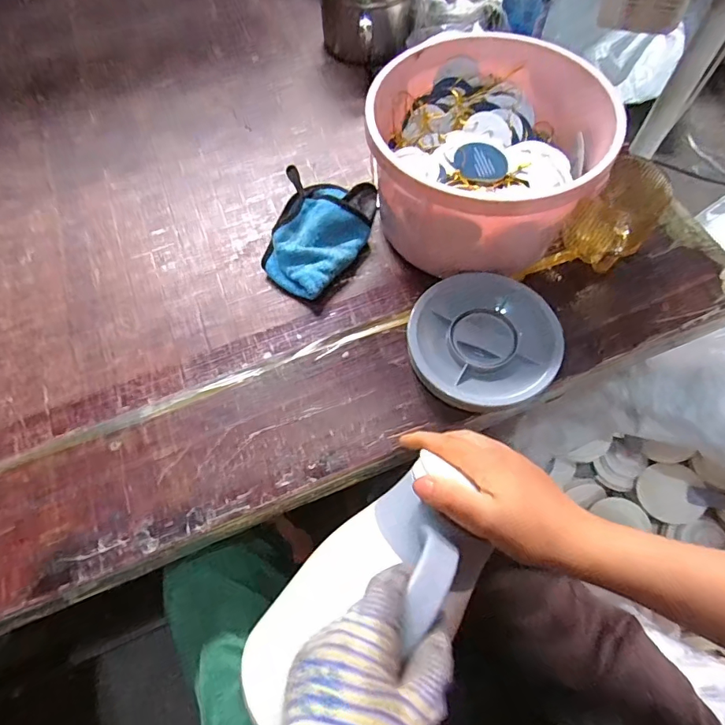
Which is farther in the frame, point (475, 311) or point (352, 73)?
point (352, 73)

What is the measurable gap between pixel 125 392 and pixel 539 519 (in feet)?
1.251

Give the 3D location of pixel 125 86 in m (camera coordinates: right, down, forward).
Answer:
(-0.332, -0.387, 0.670)

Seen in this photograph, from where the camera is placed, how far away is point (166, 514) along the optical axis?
41.0cm

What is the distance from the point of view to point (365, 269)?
1.700ft

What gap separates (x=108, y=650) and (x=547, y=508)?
37.51 inches

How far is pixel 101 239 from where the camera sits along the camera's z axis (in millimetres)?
541

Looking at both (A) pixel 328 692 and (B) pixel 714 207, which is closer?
(A) pixel 328 692

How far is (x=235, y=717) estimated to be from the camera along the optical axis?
1.356 feet

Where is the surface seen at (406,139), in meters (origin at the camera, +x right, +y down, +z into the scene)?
(0.044, -0.223, 0.479)

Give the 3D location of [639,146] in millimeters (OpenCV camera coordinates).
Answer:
(474, -370, 818)

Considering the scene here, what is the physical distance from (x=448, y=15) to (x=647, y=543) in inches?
26.32

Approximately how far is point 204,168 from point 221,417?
33.2 centimetres

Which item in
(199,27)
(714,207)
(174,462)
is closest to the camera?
(174,462)

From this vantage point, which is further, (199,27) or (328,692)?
(199,27)

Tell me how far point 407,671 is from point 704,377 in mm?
489

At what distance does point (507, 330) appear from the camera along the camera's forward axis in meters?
0.444

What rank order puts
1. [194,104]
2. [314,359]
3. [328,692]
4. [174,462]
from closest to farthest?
1. [328,692]
2. [174,462]
3. [314,359]
4. [194,104]

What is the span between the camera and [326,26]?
0.671 m

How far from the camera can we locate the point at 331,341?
1.577 feet

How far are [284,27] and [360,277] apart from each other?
0.474m

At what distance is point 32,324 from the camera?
499 mm

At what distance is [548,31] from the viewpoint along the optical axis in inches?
63.71
